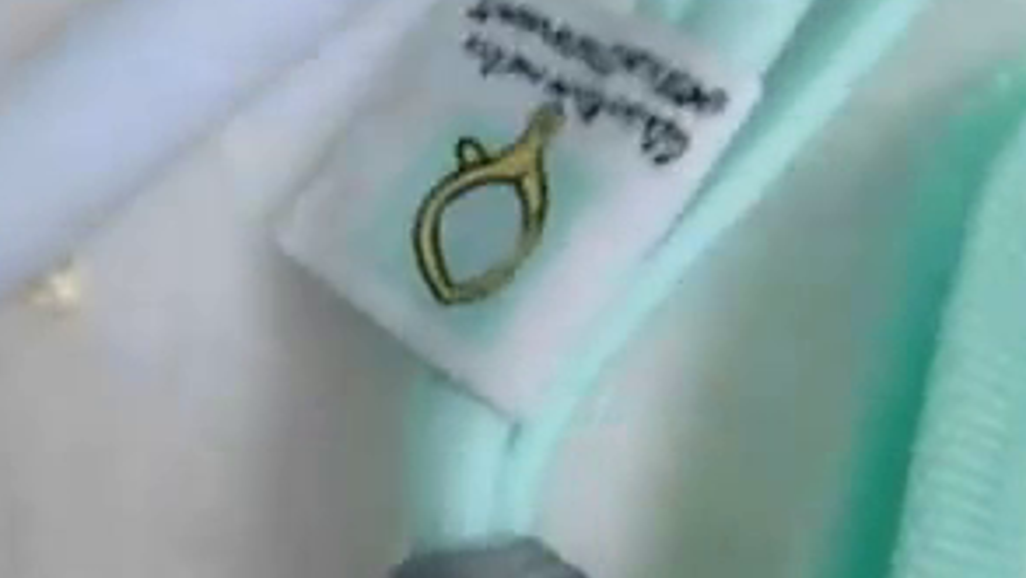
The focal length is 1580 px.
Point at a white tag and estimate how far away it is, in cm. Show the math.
Location: (537, 148)
Opposite edges: (393, 334), (630, 18)
Size in the image = √((630 − 393)² + (334 − 18)²) = 395 px
Actual size ≈ 3.0 cm
Depth = focal length × actual size ÷ size in the image = 1580 × 3.0 ÷ 395 = 12.0 cm
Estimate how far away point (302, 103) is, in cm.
13.0
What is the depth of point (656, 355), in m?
0.136
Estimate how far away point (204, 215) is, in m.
0.131
